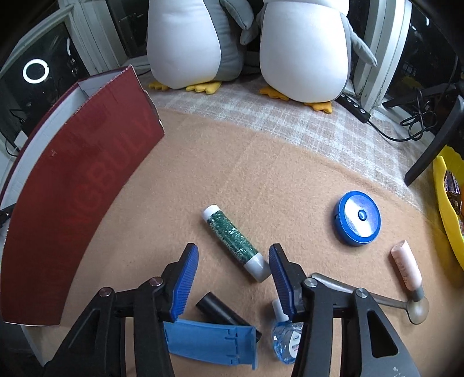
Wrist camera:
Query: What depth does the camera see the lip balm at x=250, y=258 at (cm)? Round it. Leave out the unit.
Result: 12
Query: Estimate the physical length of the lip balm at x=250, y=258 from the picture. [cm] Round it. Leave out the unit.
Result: 7
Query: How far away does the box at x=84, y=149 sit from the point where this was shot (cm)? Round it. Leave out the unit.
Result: 11
